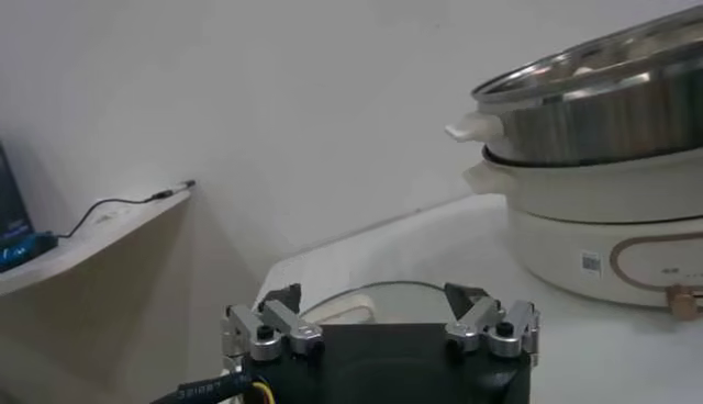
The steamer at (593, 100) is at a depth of twenty-seven centimetres.
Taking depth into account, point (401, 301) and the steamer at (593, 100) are thirty-one centimetres apart.
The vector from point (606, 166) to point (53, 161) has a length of ninety-one centimetres.
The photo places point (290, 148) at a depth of seventy-one centimetres.
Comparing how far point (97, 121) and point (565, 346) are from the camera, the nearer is point (565, 346).
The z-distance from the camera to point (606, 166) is twenty-eight centimetres.
